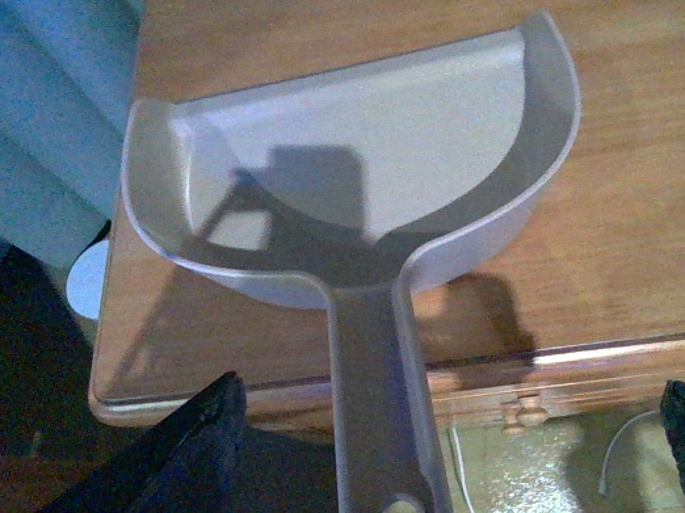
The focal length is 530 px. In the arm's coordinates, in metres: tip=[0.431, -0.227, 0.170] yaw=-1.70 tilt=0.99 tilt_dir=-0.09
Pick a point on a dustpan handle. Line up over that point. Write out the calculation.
Dustpan handle: pixel (382, 462)
Going straight down, the gripper lands at: (443, 445)
Offset right in the picture: about -0.019 m
Offset up in the picture: about -0.003 m
Picture right, in the arm's axes = (cos(yaw), sin(yaw)) = (cos(-1.70), sin(-1.70)) = (-0.129, -0.992)
Picture up, in the arm's axes = (-sin(yaw), cos(yaw)) = (0.992, -0.129)
Move = offset right * picture right + offset up * picture up = -0.019 * (-0.129, -0.992) + (-0.003) * (0.992, -0.129) = (-0.001, 0.019) m
New position = tip + move = (0.431, -0.227) + (-0.001, 0.019) = (0.430, -0.208) m
Length of the move = sqrt((-0.001)^2 + 0.019^2) = 0.019 m
Lined up before the move (within 0.02 m)? 0.019 < 0.02, so yes
